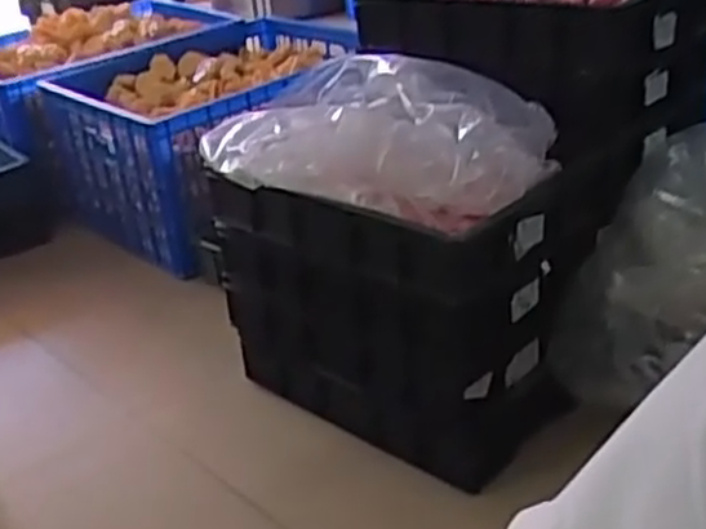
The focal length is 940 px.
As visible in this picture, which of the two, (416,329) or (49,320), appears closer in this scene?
(416,329)

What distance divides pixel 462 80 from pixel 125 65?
1.511 m

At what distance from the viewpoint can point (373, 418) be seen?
1.649m

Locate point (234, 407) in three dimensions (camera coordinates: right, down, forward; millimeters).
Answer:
(-232, 278, 1822)

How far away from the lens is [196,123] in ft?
7.374

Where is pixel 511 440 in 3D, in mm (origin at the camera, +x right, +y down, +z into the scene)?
(279, 310, 1652)

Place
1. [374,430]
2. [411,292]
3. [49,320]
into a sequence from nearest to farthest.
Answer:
1. [411,292]
2. [374,430]
3. [49,320]

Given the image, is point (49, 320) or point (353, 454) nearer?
point (353, 454)

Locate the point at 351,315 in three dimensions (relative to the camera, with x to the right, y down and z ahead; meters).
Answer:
(-0.002, 0.084, 1.552)

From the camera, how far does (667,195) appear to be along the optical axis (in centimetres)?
163.3

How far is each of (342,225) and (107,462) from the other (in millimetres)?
707

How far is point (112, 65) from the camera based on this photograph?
9.144 feet

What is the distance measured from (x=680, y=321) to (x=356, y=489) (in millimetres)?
606

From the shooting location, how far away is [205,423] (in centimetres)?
178.8

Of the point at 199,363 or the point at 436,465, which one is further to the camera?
the point at 199,363

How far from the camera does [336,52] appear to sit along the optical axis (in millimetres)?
2911

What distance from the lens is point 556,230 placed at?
1579 mm

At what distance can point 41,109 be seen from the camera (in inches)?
100.67

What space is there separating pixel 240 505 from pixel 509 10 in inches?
39.86

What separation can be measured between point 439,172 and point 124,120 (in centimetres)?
104.3

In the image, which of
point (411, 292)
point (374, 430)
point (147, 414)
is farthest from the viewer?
point (147, 414)

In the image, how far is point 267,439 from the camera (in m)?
1.731

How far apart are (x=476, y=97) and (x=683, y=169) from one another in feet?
1.314
